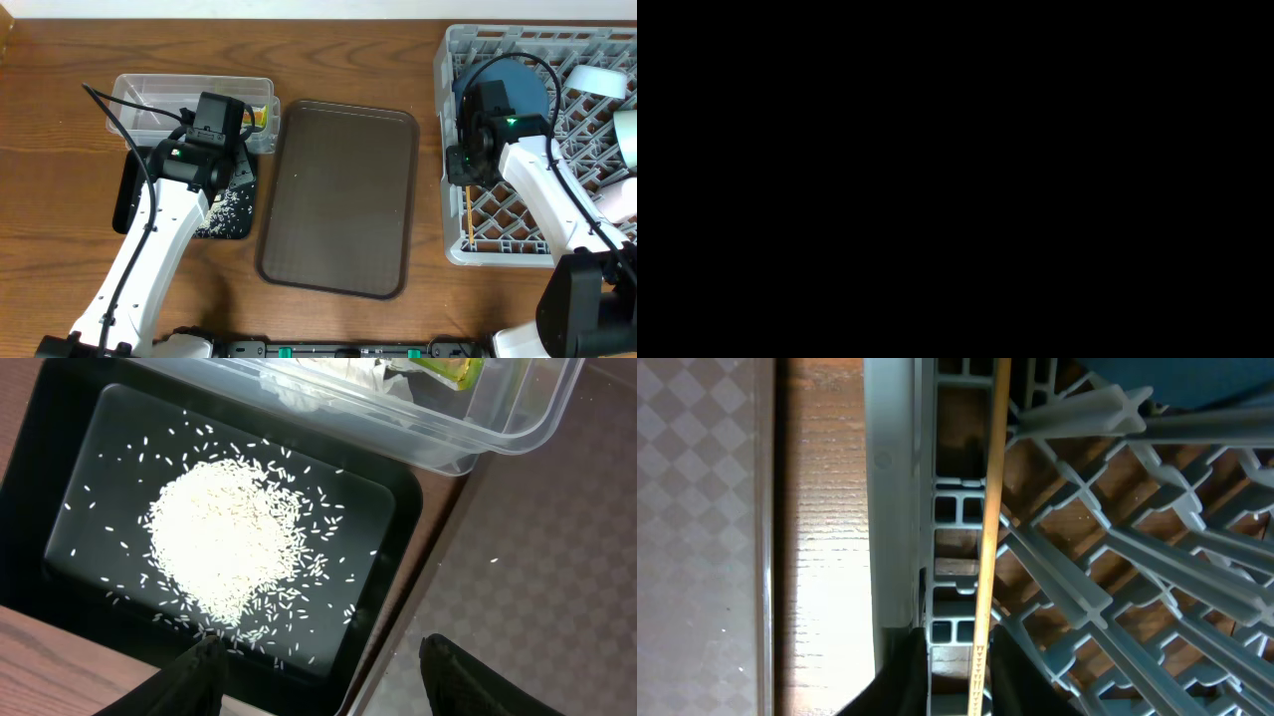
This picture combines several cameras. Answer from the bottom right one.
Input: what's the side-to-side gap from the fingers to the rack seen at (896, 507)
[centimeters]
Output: About 1.2 centimeters left, I think.
